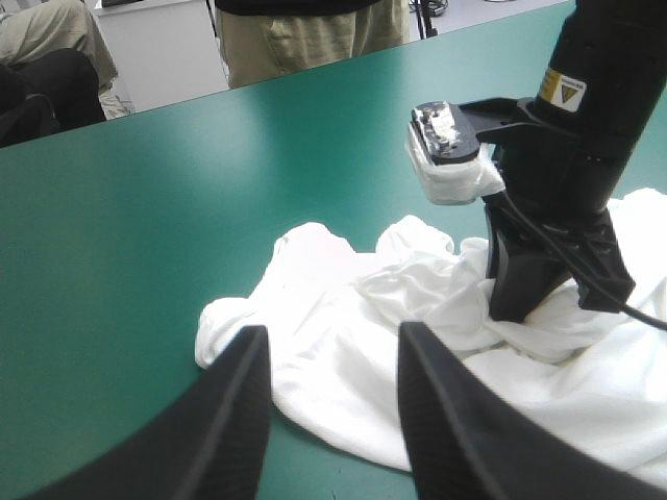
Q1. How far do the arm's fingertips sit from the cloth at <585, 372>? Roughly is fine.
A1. 257 mm.

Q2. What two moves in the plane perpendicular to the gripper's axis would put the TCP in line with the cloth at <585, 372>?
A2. 156 mm to the right / 125 mm down.

